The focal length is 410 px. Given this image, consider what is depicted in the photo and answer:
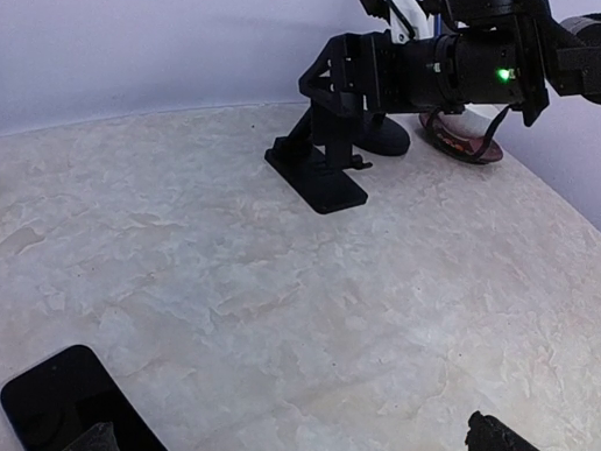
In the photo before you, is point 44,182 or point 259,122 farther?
point 259,122

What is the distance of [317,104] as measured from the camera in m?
0.38

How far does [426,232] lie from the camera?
0.43m

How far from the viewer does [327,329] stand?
0.999ft

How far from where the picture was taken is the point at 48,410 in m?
0.19

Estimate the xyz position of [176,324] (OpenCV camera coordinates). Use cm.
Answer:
(-8.7, 6.9, 27.5)

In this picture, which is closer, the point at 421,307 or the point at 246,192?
the point at 421,307

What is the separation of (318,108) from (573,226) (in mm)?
465

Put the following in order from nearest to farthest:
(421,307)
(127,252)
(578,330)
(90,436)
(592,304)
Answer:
(90,436) < (127,252) < (421,307) < (578,330) < (592,304)

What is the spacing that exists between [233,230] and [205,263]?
0.167 ft

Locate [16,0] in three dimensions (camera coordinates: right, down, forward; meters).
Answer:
(-0.305, -0.250, 0.327)

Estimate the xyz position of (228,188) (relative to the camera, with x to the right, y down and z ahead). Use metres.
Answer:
(-0.072, -0.038, 0.411)

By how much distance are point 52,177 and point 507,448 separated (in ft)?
1.39

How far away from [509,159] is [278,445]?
66.0 centimetres

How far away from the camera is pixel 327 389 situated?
0.27 metres

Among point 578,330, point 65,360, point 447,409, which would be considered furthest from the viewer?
point 578,330

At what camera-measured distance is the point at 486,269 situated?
1.351 ft

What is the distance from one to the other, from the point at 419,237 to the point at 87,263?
1.059ft

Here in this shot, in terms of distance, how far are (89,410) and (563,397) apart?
1.236 feet

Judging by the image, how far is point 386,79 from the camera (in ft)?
1.00

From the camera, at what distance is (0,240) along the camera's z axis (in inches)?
11.21

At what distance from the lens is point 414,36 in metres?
0.31

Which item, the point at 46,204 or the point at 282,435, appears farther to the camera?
the point at 46,204
